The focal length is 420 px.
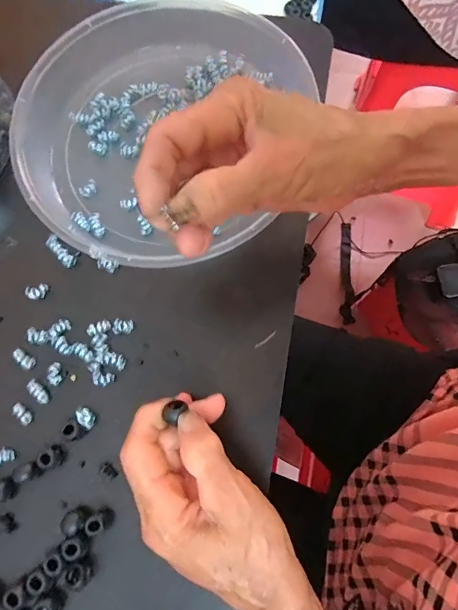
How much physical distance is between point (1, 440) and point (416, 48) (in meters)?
0.78

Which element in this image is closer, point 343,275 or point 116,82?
point 116,82

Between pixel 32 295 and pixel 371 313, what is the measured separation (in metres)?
0.81

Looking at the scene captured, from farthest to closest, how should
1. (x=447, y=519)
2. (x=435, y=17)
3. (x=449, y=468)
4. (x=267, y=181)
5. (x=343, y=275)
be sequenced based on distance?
(x=343, y=275)
(x=435, y=17)
(x=449, y=468)
(x=447, y=519)
(x=267, y=181)

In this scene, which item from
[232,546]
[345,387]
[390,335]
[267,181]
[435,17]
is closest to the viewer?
[267,181]

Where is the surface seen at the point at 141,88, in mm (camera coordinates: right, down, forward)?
(-76, -187, 353)

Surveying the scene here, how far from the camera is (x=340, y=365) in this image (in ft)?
1.69

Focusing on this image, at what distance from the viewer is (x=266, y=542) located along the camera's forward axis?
0.708 feet

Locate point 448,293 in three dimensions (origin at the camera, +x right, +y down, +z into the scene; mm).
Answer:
(358, -19, 669)

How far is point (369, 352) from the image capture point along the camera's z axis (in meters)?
0.51

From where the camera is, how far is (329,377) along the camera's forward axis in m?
0.52

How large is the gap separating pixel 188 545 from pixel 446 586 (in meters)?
0.14

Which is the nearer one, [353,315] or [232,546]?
[232,546]

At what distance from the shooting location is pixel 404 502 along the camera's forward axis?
0.34 metres

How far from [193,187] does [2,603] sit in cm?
27.9

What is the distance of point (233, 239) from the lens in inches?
11.17

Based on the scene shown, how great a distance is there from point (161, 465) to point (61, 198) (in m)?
0.23

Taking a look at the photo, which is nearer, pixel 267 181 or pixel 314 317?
pixel 267 181

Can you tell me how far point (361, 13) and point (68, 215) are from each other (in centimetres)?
60.3

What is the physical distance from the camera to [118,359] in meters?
0.30

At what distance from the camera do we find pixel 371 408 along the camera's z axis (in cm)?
50.3

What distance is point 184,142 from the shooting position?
20.0cm

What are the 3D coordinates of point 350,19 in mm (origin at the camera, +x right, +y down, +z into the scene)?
(199, -468, 657)
